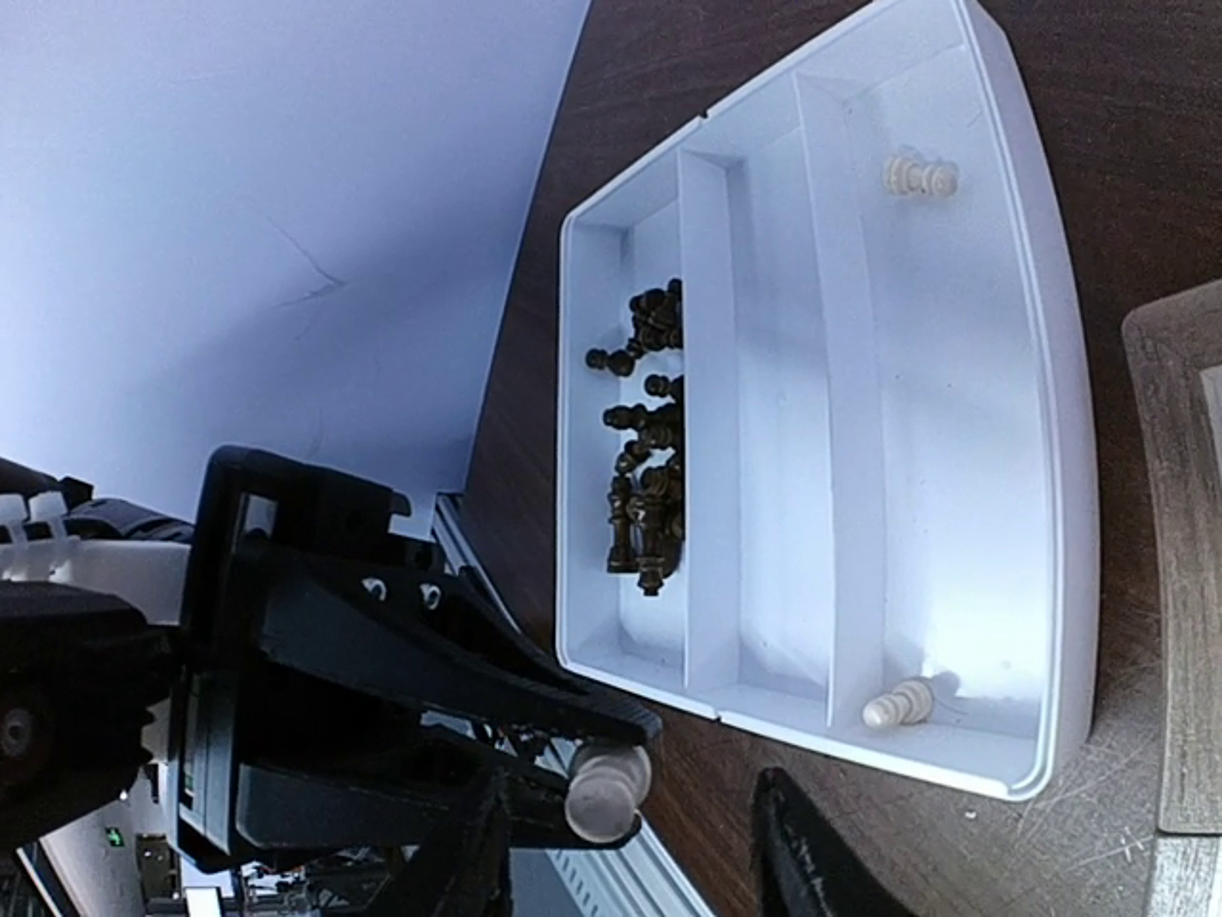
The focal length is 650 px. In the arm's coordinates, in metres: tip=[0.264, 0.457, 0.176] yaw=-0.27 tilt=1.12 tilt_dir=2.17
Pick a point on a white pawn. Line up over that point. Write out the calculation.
White pawn: at (905, 705)
Spot straight below the gripper: (1034, 669)
Error right in the image: about -0.046 m
Error up in the image: about -0.012 m
Image right, in the arm's axes = (cos(yaw), sin(yaw)) = (cos(-0.27), sin(-0.27)) = (0.964, -0.267)
Image up, in the arm's axes = (-sin(yaw), cos(yaw)) = (0.267, 0.964)
Move = error right * image right + error up * image up = -0.046 * (0.964, -0.267) + (-0.012) * (0.267, 0.964) = (-0.048, 0.001) m
New position = tip + move = (0.264, 0.457) + (-0.048, 0.001) = (0.216, 0.458) m
Length of the move = sqrt((-0.048)^2 + 0.001^2) = 0.048 m
Lined up to begin with (within 0.02 m)? 0.048 >= 0.02, so no
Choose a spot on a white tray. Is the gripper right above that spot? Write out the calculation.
White tray: at (892, 516)
Spot straight below the gripper: (1034, 669)
Error right in the image: about -0.054 m
Error up in the image: about 0.057 m
Image right, in the arm's axes = (cos(yaw), sin(yaw)) = (cos(-0.27), sin(-0.27)) = (0.964, -0.267)
Image up, in the arm's axes = (-sin(yaw), cos(yaw)) = (0.267, 0.964)
Move = error right * image right + error up * image up = -0.054 * (0.964, -0.267) + 0.057 * (0.267, 0.964) = (-0.037, 0.069) m
New position = tip + move = (0.264, 0.457) + (-0.037, 0.069) = (0.227, 0.526) m
Length of the move = sqrt((-0.037)^2 + 0.069^2) = 0.078 m
Lined up (within 0.02 m)? 0.078 >= 0.02, so no
